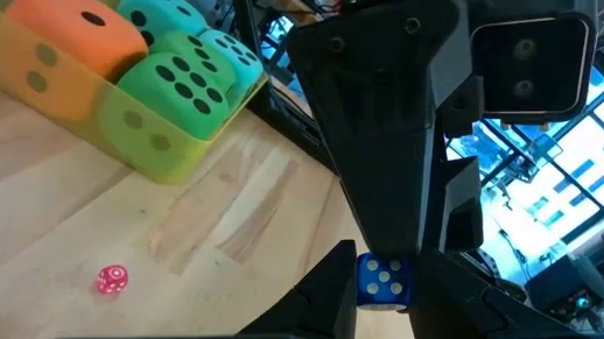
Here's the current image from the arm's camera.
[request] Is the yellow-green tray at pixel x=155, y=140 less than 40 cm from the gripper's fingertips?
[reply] Yes.
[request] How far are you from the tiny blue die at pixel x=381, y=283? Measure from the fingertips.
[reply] 13 mm.
